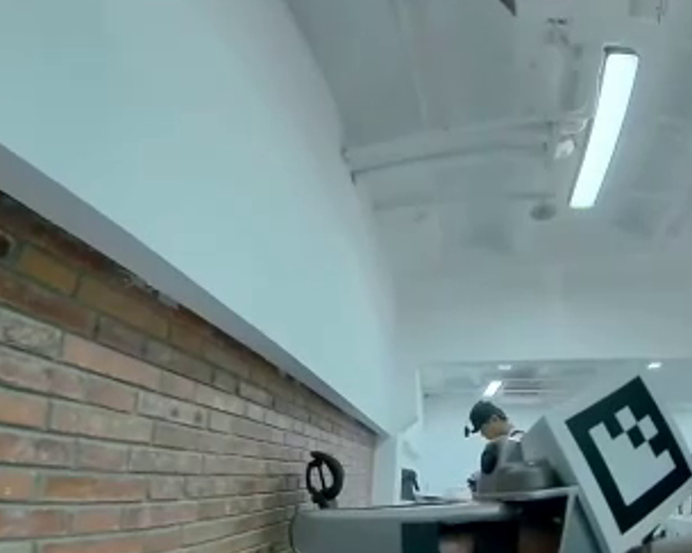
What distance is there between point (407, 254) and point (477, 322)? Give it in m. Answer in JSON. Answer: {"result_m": 0.91}
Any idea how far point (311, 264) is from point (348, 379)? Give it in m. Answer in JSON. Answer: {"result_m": 0.61}
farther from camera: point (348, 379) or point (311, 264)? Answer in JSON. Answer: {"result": "point (348, 379)"}
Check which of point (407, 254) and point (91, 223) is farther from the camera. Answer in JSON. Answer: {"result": "point (407, 254)"}
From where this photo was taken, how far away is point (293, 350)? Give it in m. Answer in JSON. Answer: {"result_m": 0.99}
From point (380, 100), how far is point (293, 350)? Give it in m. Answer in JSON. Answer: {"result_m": 1.78}
